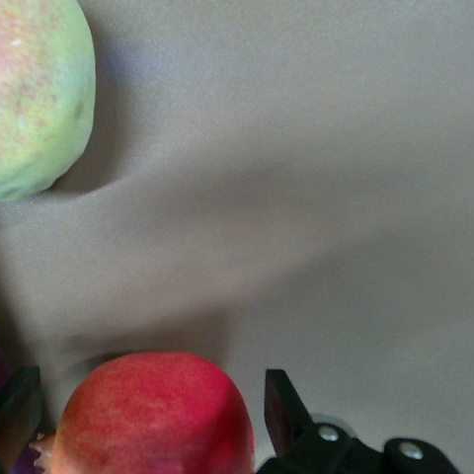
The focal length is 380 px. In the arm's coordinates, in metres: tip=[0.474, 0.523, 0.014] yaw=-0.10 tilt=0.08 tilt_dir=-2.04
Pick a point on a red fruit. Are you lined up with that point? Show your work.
Red fruit: pixel (151, 413)
Spot straight below the gripper: (156, 377)
Error right in the picture ≈ 0.002 m
Error up in the picture ≈ 0.010 m, after correcting for the viewing angle (in raw pixels, the point is below the landing spot)
Picture right, in the arm's axes = (cos(yaw), sin(yaw)) = (cos(-0.10), sin(-0.10)) = (0.995, -0.100)
Picture up, in the arm's axes = (-sin(yaw), cos(yaw)) = (0.100, 0.995)
Move = error right × picture right + error up × picture up = 0.002 × (0.995, -0.100) + 0.010 × (0.100, 0.995) = (0.003, 0.010) m
Goal = tip + move = (0.474, 0.523) + (0.003, 0.010) = (0.477, 0.533) m
Distance to move = √(0.003² + 0.010²) = 0.010 m
Lined up (within 0.02 m)? 0.010 < 0.02, so yes
